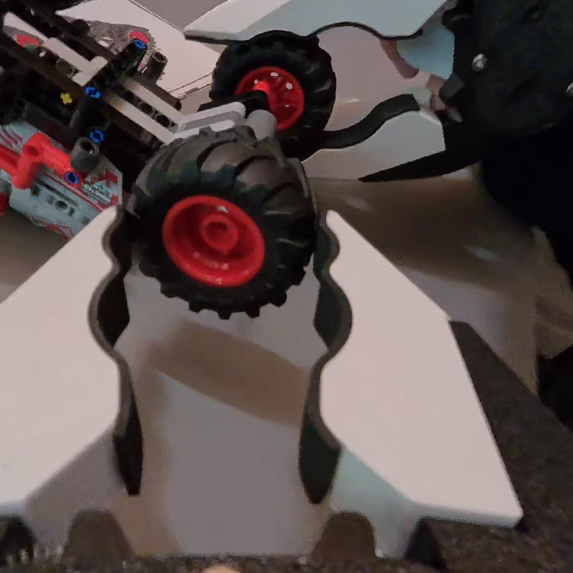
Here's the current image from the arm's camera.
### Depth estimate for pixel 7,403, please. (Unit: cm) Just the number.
7.2

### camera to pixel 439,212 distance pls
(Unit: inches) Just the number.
13.5

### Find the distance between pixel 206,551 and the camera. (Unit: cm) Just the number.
15.6

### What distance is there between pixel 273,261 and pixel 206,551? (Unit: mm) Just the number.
96

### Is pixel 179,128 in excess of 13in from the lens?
No.

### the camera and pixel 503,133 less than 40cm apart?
Yes.

